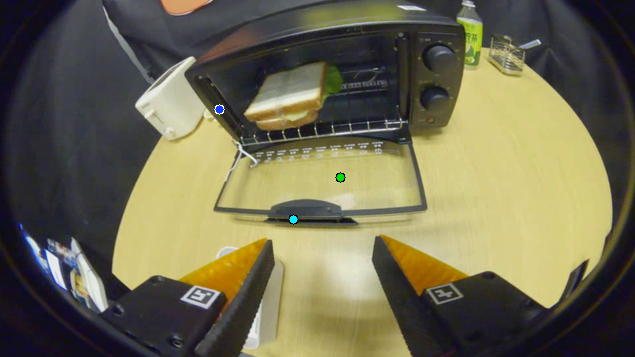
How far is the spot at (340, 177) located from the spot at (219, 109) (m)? 0.195 meters
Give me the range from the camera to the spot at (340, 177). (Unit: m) 0.270 meters
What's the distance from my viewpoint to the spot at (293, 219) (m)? 0.253 meters
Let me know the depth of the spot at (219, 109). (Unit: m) 0.258 meters
